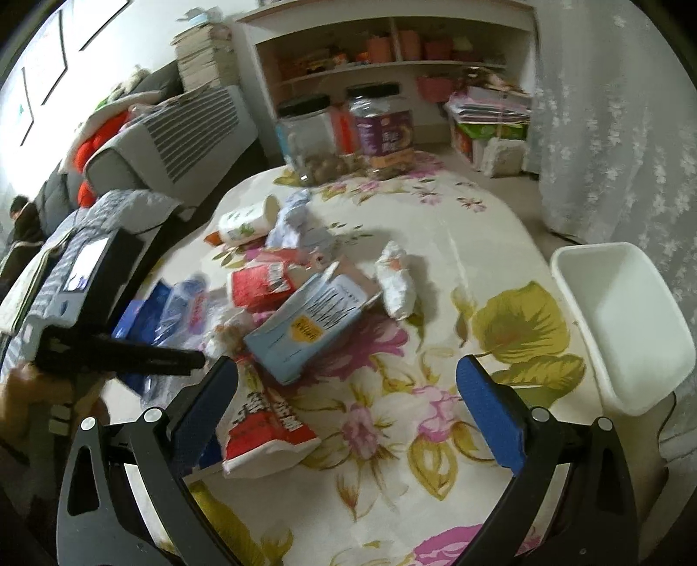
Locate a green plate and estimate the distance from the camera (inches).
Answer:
I can't find the green plate in this picture.
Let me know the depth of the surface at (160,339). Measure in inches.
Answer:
About 8.9 inches
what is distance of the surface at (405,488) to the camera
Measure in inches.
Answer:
About 5.8 inches
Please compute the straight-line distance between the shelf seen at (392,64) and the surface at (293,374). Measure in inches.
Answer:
About 45.3 inches
